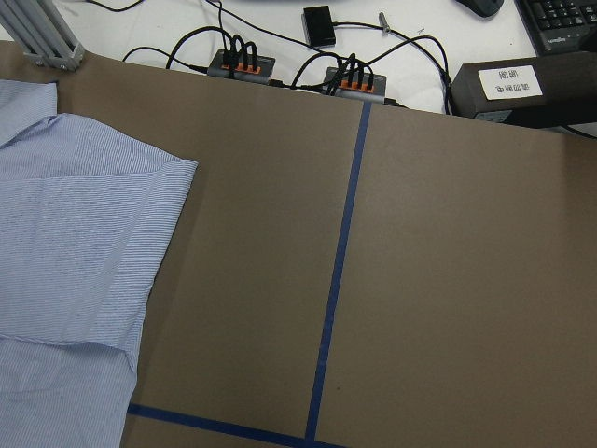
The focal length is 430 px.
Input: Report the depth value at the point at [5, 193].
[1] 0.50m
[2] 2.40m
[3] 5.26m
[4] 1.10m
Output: [1] 0.50m
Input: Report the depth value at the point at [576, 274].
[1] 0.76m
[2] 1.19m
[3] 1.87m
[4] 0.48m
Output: [4] 0.48m
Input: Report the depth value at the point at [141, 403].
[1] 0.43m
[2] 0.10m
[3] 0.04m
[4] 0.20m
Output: [1] 0.43m
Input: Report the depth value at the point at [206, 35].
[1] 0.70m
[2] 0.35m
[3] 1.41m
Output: [1] 0.70m
